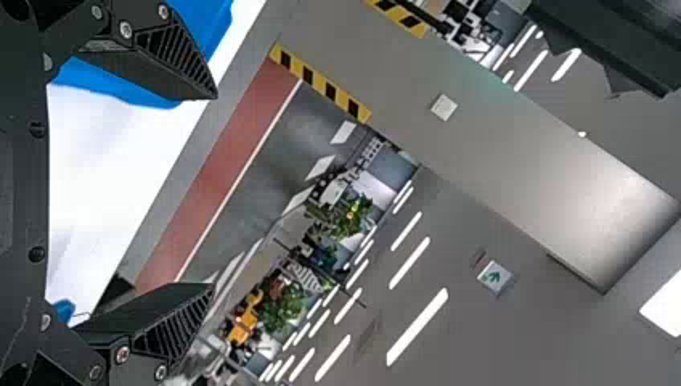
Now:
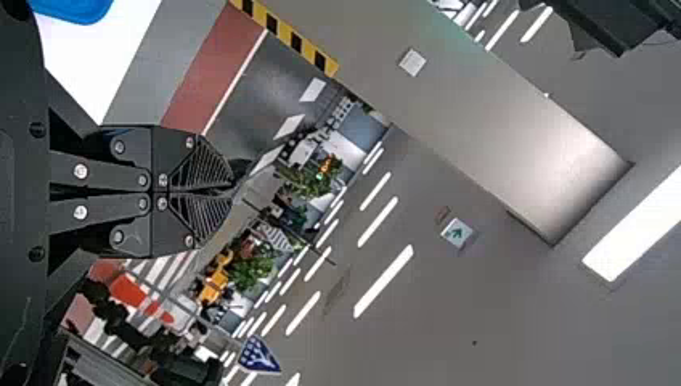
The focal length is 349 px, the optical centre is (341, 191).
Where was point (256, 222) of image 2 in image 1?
[286, 262]
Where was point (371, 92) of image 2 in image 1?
[402, 136]
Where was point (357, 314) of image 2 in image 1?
[390, 361]
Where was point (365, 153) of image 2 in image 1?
[395, 192]
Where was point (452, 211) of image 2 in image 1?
[487, 254]
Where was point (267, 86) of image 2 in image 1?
[300, 130]
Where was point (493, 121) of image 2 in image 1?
[529, 163]
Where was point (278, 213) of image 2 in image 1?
[308, 252]
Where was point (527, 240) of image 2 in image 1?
[573, 286]
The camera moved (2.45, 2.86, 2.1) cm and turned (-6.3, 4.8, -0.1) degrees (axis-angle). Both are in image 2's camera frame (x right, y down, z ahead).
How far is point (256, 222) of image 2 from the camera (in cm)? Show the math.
Same point in image 1: (286, 262)
Lens distortion: small
Without the rotation = (286, 262) rotated by (6.3, -4.8, 0.1) degrees = (257, 223)
Shift in x = 257 - 256 = 1 px, too small to triangulate
Depth by eye ≈ 1198.6 cm
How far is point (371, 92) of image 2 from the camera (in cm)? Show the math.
Same point in image 1: (402, 136)
Lens distortion: small
Without the rotation = (402, 136) rotated by (6.3, -4.8, 0.1) degrees = (373, 97)
Shift in y = 97 - 92 = 5 px, too small to triangulate
Depth by eye ≈ 220.6 cm
